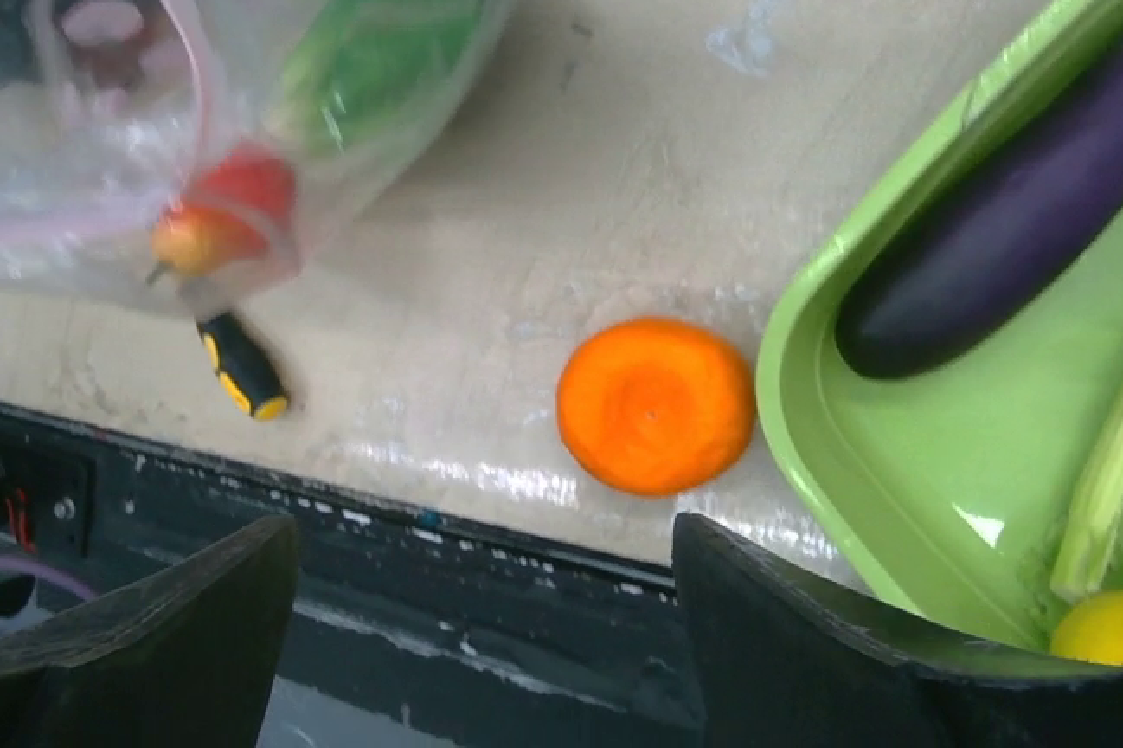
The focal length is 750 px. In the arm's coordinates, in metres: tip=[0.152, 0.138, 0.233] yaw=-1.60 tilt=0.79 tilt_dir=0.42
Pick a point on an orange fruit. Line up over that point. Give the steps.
Orange fruit: at (653, 406)
Spot straight below the gripper: (653, 413)
Gap right in the image ~ 0.000 m
Gap up in the image ~ 0.003 m
Image right, in the arm's axes = (cos(yaw), sin(yaw)) = (cos(-1.60), sin(-1.60)) = (-0.029, -1.000)
Image up, in the arm's axes = (-sin(yaw), cos(yaw)) = (1.000, -0.029)
Move = gap right * image right + gap up * image up = 0.000 * (-0.029, -1.000) + 0.003 * (1.000, -0.029) = (0.003, 0.000) m
New position = tip + move = (0.152, 0.138) + (0.003, 0.000) = (0.155, 0.138) m
Distance to move = sqrt(0.003**2 + 0.000**2) = 0.003 m
Already lined up (within 0.02 m)? 0.003 < 0.02, so yes
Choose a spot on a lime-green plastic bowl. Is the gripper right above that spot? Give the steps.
Lime-green plastic bowl: at (928, 463)
Spot straight below the gripper: (653, 413)
Gap right in the image ~ 0.107 m
Gap up in the image ~ -0.021 m
Image right, in the arm's axes = (cos(yaw), sin(yaw)) = (cos(-1.60), sin(-1.60)) = (-0.029, -1.000)
Image up, in the arm's axes = (-sin(yaw), cos(yaw)) = (1.000, -0.029)
Move = gap right * image right + gap up * image up = 0.107 * (-0.029, -1.000) + (-0.021) * (1.000, -0.029) = (-0.024, -0.106) m
New position = tip + move = (0.152, 0.138) + (-0.024, -0.106) = (0.128, 0.032) m
Distance to move = sqrt((-0.024)**2 + (-0.106)**2) = 0.109 m
Lined up (within 0.02 m)? 0.109 >= 0.02, so no
